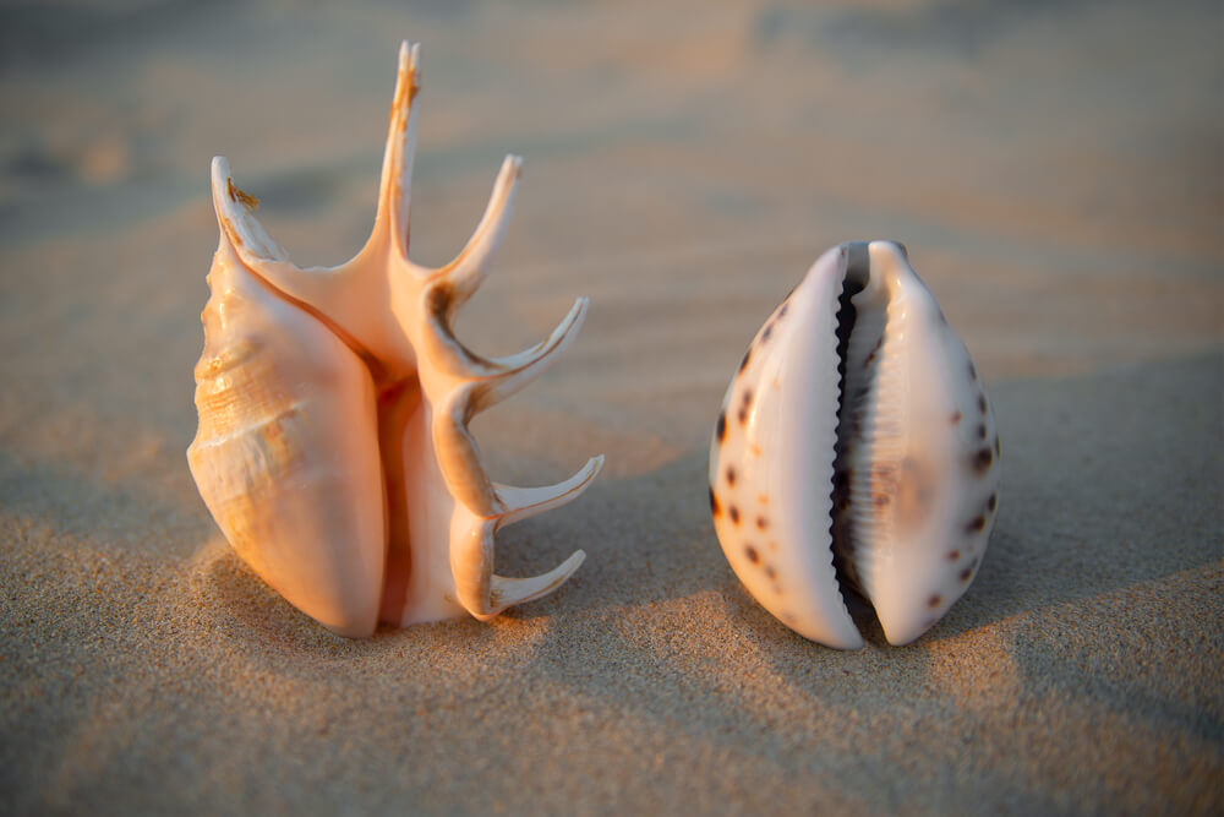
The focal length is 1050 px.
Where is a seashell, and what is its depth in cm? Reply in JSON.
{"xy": [364, 415], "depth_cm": 22.4}
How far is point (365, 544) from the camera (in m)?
0.224
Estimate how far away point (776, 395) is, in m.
0.214
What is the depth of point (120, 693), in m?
0.214
